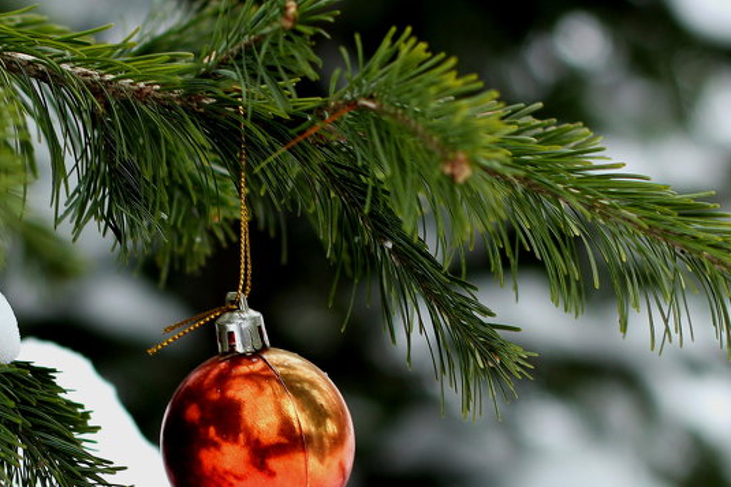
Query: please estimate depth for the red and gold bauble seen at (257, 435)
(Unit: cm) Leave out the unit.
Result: 30.1
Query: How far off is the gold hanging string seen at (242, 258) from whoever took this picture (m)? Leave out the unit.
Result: 0.309
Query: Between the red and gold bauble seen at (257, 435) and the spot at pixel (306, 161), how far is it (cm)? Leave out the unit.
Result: 5.7
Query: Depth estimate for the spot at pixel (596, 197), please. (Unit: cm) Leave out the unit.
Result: 26.3
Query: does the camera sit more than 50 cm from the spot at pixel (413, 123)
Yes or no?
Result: No.
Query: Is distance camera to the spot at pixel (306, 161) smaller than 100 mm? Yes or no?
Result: No.
